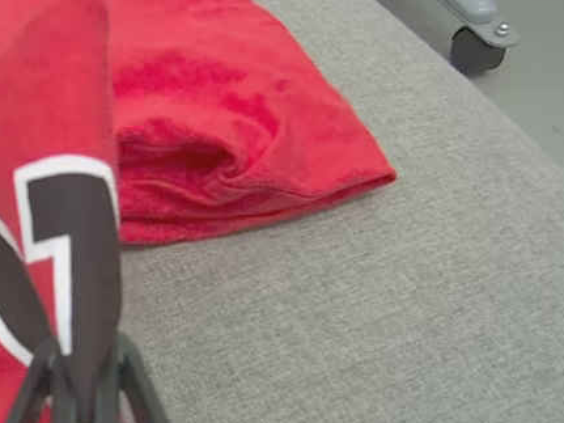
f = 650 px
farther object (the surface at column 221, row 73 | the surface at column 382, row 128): The surface at column 382, row 128
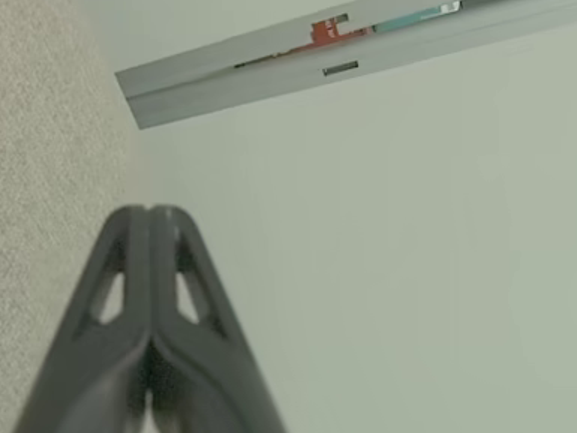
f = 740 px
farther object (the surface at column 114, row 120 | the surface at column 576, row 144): The surface at column 576, row 144
